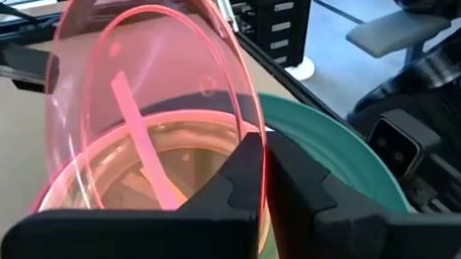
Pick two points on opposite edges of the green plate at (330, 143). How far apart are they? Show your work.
True size ≈ 14.5 cm
Opposite edges: (263, 94), (405, 199)
Size in pixels = √((405 - 263)² + (199 - 94)²) = 177 px
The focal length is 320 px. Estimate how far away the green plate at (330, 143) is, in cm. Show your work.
Depth = focal length × true size / size in pixels = 320 × 14.5 / 177 = 26.2 cm
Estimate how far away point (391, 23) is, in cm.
78.4
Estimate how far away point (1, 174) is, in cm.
28.8
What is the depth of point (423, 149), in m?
0.246
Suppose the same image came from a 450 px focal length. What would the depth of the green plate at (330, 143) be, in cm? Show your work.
Depth = focal length × true size / size in pixels = 450 × 14.5 / 177 = 36.9 cm
